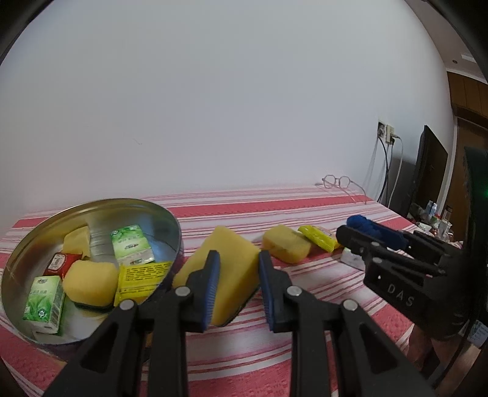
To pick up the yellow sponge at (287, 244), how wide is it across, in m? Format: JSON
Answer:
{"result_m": 0.073}
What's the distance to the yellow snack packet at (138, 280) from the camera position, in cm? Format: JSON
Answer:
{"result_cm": 17.1}
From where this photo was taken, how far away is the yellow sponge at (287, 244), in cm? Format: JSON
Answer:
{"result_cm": 26.1}
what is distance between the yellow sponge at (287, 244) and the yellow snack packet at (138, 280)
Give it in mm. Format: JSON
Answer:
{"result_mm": 202}
